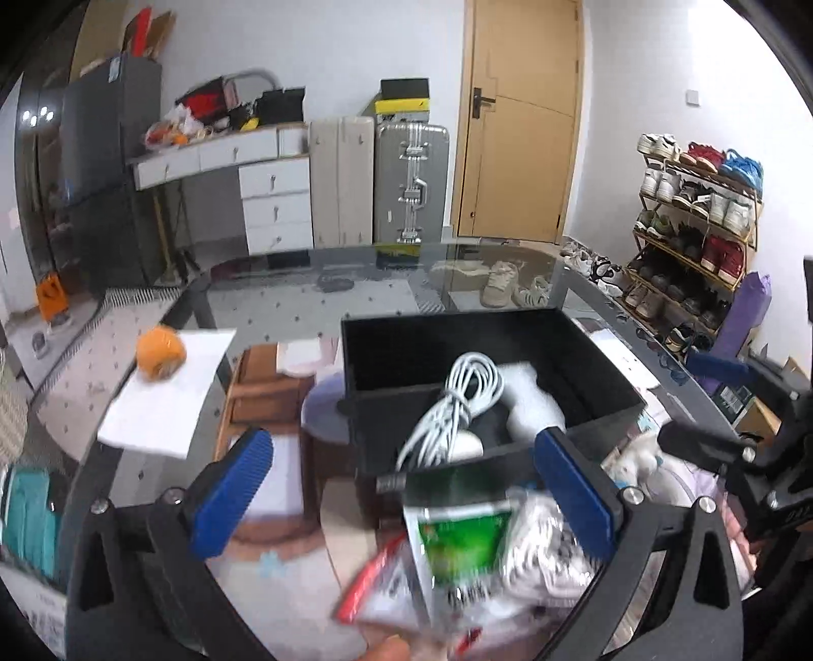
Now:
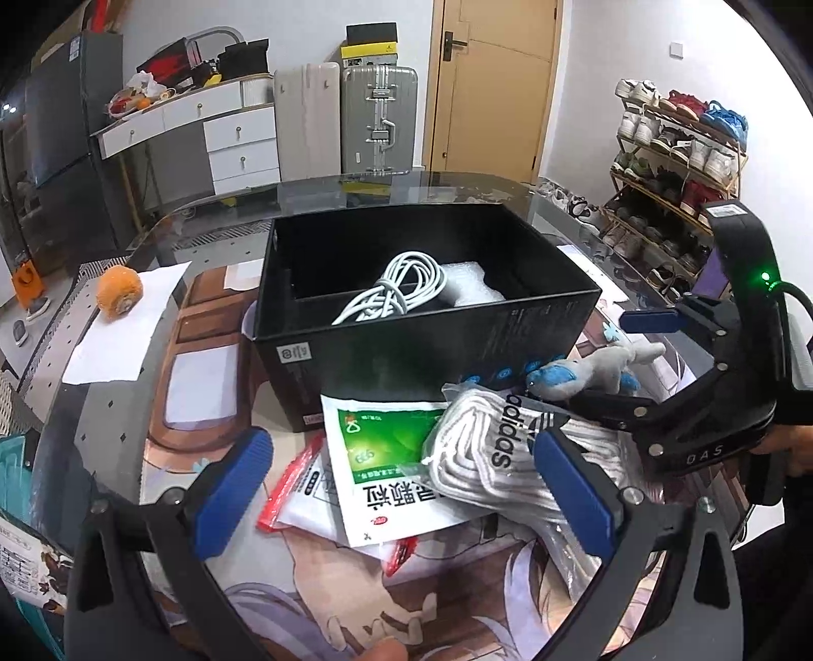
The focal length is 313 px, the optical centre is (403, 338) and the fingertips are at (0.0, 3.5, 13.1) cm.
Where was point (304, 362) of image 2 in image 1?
[396, 490]
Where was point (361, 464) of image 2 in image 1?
[440, 570]
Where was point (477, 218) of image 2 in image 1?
[531, 320]
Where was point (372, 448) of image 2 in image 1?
[449, 554]
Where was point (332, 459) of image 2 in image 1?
[417, 567]
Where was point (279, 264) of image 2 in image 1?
[347, 365]
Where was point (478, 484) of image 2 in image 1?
[542, 585]
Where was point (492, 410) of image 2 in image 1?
[554, 521]
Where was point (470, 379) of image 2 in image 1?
[529, 485]
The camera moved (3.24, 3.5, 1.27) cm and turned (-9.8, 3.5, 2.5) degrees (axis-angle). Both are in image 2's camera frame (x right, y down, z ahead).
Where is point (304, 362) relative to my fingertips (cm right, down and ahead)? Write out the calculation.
In image 1: (396, 490)
Lens distortion: small
Without the rotation = (396, 490) rotated by (9.8, -3.5, -2.5) degrees = (383, 429)
Disparity in x = 383 - 304 = 79 px
Pixels from centre = 383 - 403 = -20 px
Depth = (focal length × move right - pixels from centre × move ahead) / disparity = (313 × 3.24 - (-20) × 1.27) / 79 = (1014.12 - (-25.4)) / 79 = 1039.52 / 79 = 13.2 cm
Right of the camera = (x - centre x) × depth / focal length = (304 - 403) × 13.2 / 313 = -4.2 cm
Down from the camera = (y - centre y) × depth / focal length = (362 - 338) × 13.2 / 313 = 1.0 cm
From the fingertips = (right, down, depth) - fingertips = (-4.2, 1.0, 13.2) - (0.0, 3.5, 13.1) = (-4.2, -2.5, 0.1) cm
Is that point where the fingertips would close? no
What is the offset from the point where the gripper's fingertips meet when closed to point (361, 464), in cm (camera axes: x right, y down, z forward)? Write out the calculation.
In image 1: (440, 570)
Lens distortion: too large to triangulate
Depth ≈ 12.3 cm
Right of the camera ≈ -1.8 cm
Down from the camera ≈ 5.3 cm
From the fingertips = (right, down, depth) - fingertips = (-1.8, 5.3, 12.3) - (0.0, 3.5, 13.1) = (-1.8, 1.8, -0.8) cm
Is that point where the fingertips would close? maybe
